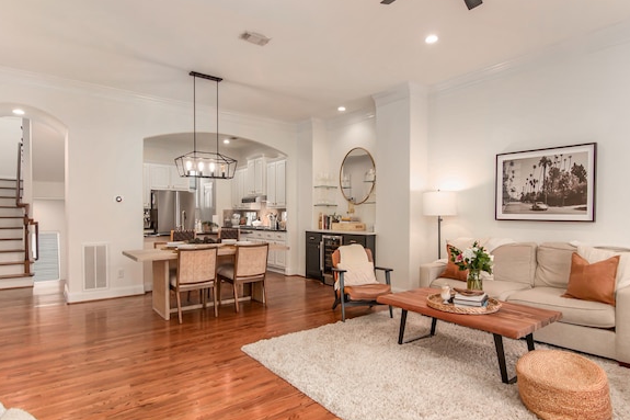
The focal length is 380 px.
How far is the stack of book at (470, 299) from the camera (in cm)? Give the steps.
Opposite edges: (452, 298), (487, 300)
Actual size ≈ 28.9 cm
Size in the image = √((487 - 452)² + (300 - 298)²) = 35 px
Distance = focal length × actual size / size in the image = 380 × 28.9 / 35 = 313.8 cm
